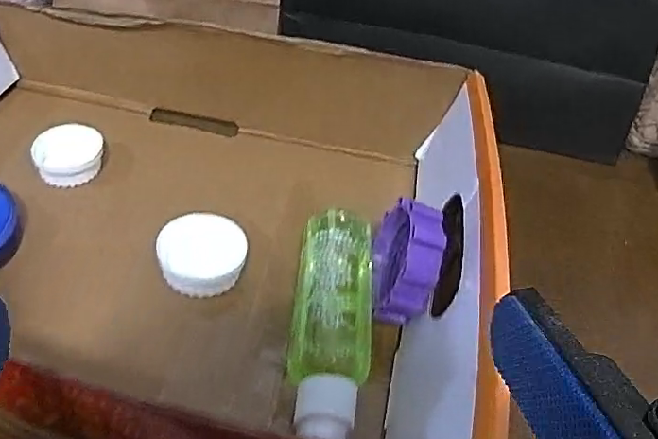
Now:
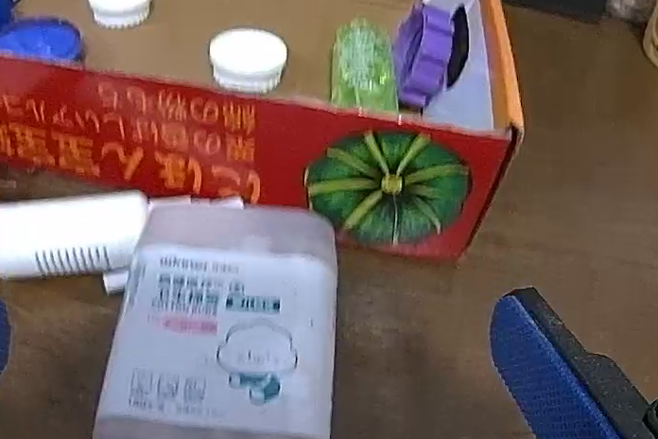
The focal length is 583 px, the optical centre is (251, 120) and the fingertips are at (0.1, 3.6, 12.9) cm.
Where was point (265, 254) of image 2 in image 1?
out of view
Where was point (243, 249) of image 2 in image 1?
out of view
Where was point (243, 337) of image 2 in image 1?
out of view
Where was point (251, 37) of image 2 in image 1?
[209, 225]
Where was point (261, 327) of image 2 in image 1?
out of view
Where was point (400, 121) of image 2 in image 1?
out of view
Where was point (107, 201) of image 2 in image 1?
out of view
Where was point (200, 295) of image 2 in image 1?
out of view
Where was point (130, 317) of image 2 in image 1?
out of view
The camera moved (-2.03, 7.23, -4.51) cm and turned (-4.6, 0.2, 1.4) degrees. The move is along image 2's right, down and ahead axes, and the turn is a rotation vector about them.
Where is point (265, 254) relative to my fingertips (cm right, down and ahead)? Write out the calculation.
Same point in image 1: out of view, so can't triangulate
Estimated depth: about 16.7 cm
Right of the camera = (x - centre x) * depth / focal length = (265 - 251) * 16.7 / 583 = 0.4 cm
Down from the camera = (y - centre y) * depth / focal length = (254 - 120) * 16.7 / 583 = 3.8 cm
From the fingertips = (right, down, depth) - fingertips = (0.4, 3.8, 16.7) - (0.1, 3.6, 12.9) = (0.3, 0.2, 3.8) cm
Would the fingertips close on that exact spot? no
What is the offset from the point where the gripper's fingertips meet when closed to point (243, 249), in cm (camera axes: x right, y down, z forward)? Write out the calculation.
Same point in image 1: out of view, so can't triangulate
Estimated depth: about 16.9 cm
Right of the camera = (x - centre x) * depth / focal length = (243 - 251) * 16.9 / 583 = -0.2 cm
Down from the camera = (y - centre y) * depth / focal length = (249 - 120) * 16.9 / 583 = 3.7 cm
From the fingertips = (right, down, depth) - fingertips = (-0.2, 3.7, 16.9) - (0.1, 3.6, 12.9) = (-0.3, 0.1, 4.0) cm
Would the fingertips close on that exact spot? no
